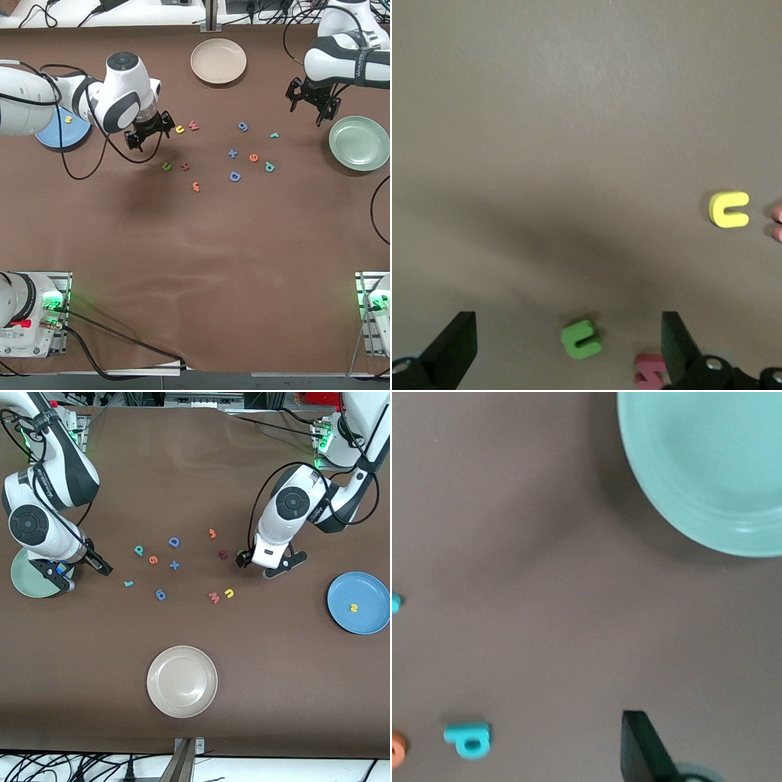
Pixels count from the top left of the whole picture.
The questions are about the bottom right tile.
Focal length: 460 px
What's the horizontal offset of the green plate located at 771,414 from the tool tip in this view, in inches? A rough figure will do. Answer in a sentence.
The lateral shift required before the jaws line up with the green plate located at 771,414 is 6 inches to the right.
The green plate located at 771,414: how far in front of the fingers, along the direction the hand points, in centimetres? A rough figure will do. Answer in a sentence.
The forward offset of the green plate located at 771,414 from the gripper's fingertips along the approach axis is 12 centimetres.
